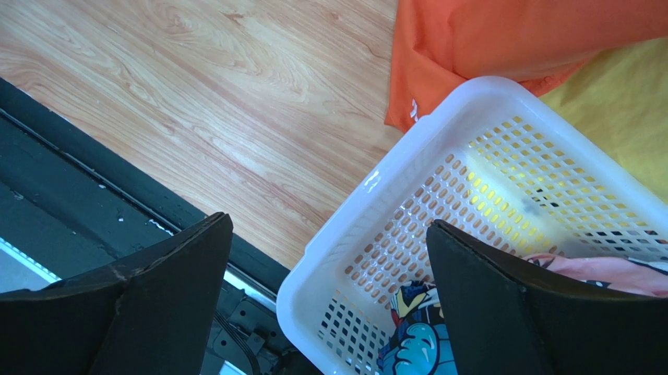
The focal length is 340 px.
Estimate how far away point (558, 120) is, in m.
0.246
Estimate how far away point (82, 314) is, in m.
0.061
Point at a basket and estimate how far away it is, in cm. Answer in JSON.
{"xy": [492, 168], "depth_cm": 34.0}
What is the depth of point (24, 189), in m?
0.386
